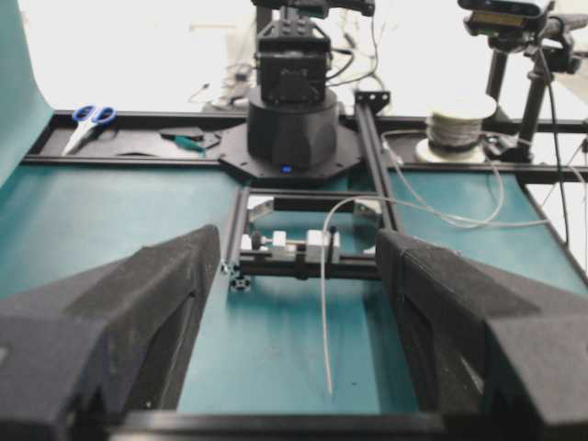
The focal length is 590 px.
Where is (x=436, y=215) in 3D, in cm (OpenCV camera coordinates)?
(18.8, 0.0, 71.8)

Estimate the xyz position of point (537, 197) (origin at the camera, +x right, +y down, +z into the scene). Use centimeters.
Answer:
(32.9, -2.3, 76.0)

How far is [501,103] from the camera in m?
1.019

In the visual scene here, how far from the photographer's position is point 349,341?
52.8 cm

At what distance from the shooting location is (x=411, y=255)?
0.434ft

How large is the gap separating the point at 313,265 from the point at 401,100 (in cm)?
56.0

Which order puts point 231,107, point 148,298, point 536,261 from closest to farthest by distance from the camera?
point 148,298 < point 536,261 < point 231,107

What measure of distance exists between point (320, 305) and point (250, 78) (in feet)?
2.191

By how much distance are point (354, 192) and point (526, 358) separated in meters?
0.600

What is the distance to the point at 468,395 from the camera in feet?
0.404

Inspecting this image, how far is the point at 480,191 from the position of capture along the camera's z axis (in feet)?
2.525

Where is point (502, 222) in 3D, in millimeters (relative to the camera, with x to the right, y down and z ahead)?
(263, 9, 706)

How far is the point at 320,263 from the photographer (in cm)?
56.3

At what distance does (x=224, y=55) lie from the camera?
1241 millimetres

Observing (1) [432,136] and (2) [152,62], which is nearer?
(1) [432,136]

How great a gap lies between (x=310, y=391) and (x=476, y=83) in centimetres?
78.3

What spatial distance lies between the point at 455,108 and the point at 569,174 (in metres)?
0.181

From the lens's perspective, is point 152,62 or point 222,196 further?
point 152,62

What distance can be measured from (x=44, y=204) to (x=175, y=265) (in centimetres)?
63.7

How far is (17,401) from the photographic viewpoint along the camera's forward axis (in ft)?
0.296

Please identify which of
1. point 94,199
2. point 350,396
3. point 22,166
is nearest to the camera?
point 350,396

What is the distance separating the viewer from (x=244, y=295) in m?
0.578

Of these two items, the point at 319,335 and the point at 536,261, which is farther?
the point at 536,261
